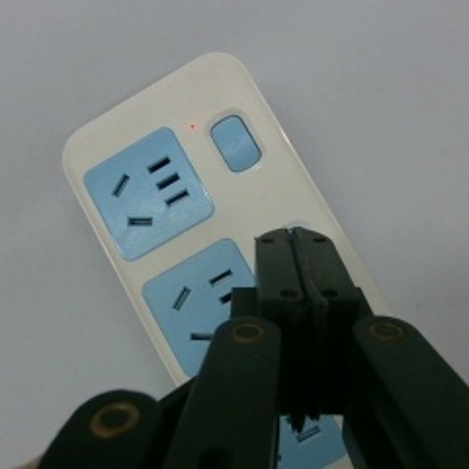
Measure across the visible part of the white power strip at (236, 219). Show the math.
Real span: about 6.9 cm
Edge pixels: (125, 286), (309, 176)
Span in pixels = sqrt((309 - 125)^2 + (286 - 176)^2) = 214 px
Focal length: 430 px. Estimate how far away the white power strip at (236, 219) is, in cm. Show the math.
Depth = focal length * real span / span in pixels = 430 * 6.9 / 214 = 13.9 cm
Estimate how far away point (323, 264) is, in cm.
9.1
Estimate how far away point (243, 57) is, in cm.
16.9
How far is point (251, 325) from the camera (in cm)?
7.5
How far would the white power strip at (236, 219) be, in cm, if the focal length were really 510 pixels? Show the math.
Depth = focal length * real span / span in pixels = 510 * 6.9 / 214 = 16.4 cm
